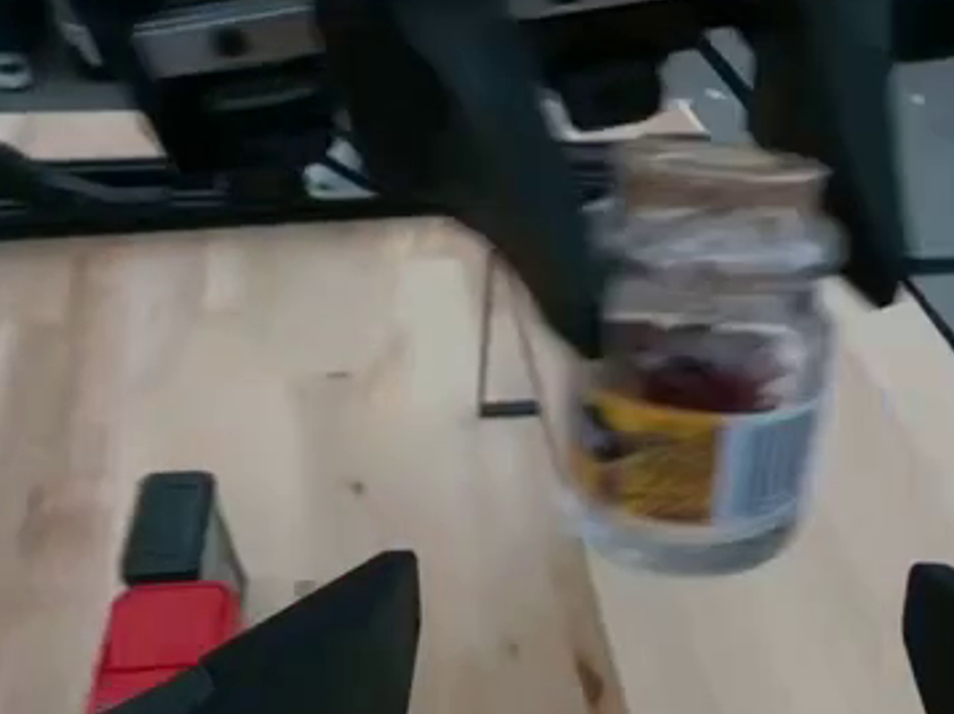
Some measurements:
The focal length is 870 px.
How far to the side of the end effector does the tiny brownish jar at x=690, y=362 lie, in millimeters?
right 3 mm

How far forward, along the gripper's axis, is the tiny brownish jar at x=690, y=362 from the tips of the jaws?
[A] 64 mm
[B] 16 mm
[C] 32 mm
[B] 16 mm

